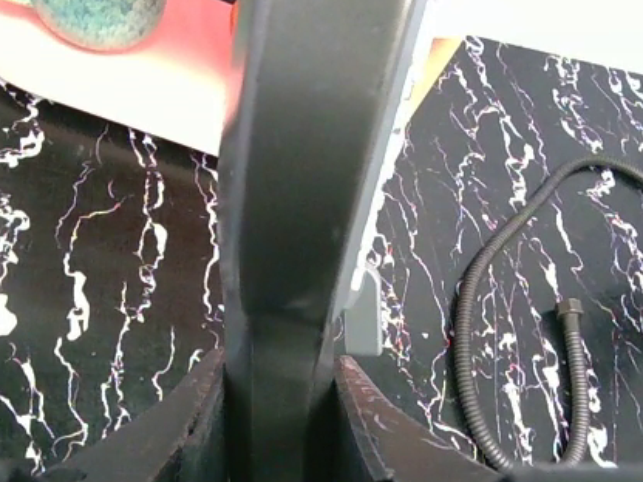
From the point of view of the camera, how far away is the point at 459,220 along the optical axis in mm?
586

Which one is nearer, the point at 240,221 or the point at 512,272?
the point at 240,221

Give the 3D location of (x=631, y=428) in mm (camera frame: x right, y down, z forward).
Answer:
(268, 163, 521)

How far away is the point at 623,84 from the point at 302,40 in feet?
2.93

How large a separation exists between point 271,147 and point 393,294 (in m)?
0.44

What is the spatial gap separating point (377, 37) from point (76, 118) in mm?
475

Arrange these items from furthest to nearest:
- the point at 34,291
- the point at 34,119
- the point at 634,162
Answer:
the point at 634,162, the point at 34,119, the point at 34,291

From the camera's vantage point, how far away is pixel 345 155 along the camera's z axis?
0.252 ft

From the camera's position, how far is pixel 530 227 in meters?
0.61

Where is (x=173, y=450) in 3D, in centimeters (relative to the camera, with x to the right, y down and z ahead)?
(-2.1, 2.9, 8.1)

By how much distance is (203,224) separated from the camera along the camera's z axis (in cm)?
47.8

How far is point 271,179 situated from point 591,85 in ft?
2.74

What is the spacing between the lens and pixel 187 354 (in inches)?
16.31

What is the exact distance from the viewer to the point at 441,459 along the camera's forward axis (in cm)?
8.2

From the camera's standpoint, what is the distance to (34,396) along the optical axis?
1.188ft

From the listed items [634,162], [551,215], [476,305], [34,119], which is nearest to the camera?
[34,119]

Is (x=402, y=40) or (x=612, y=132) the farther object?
(x=612, y=132)

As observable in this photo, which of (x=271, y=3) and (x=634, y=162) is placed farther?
(x=634, y=162)

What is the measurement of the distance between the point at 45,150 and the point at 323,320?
0.44 metres

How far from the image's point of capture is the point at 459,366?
19.21 inches

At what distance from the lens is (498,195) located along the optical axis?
2.053ft

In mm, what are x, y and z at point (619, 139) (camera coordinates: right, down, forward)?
(363, -122, 763)

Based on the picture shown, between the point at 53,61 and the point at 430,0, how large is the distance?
47.7cm
